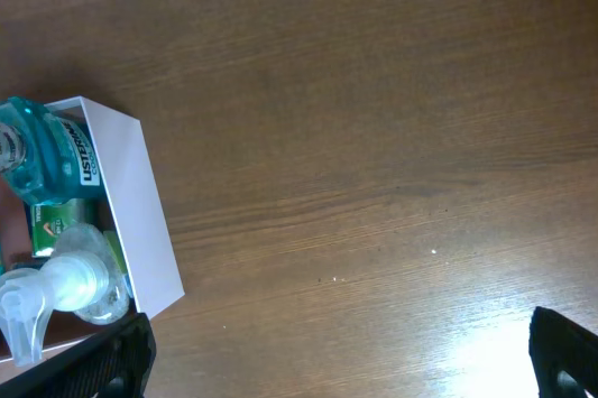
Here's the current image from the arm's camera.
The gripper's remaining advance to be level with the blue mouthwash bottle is 16.5cm.
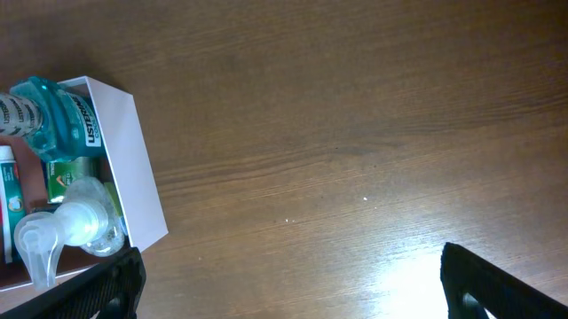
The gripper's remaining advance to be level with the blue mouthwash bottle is 16.5cm.
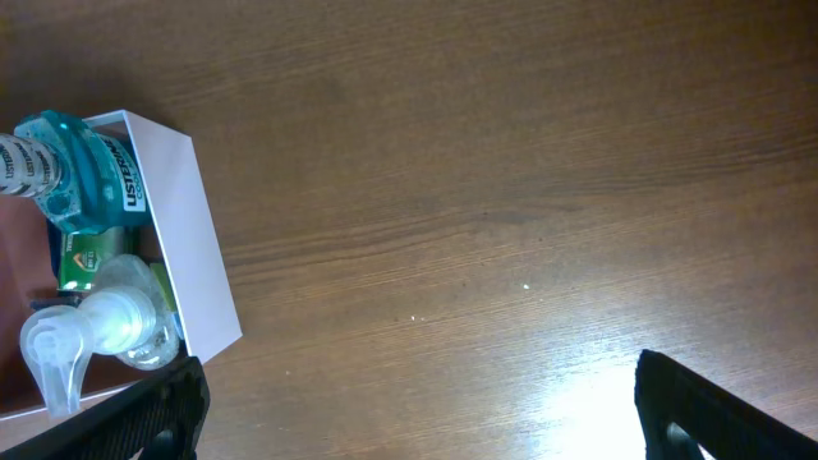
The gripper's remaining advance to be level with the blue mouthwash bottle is 16.4cm.
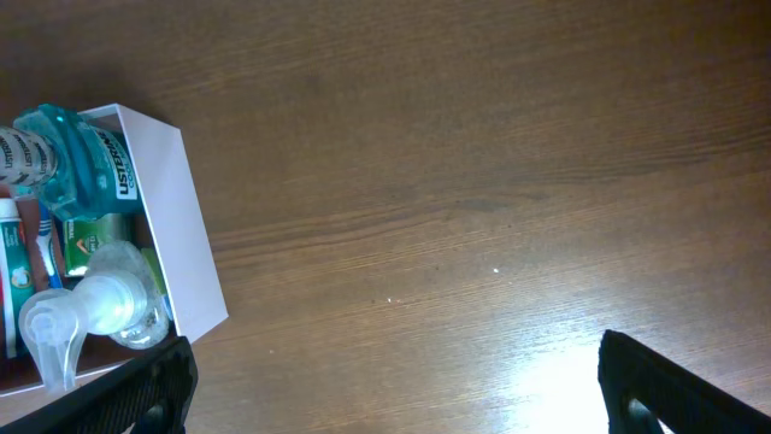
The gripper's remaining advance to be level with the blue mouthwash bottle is 16.5cm.
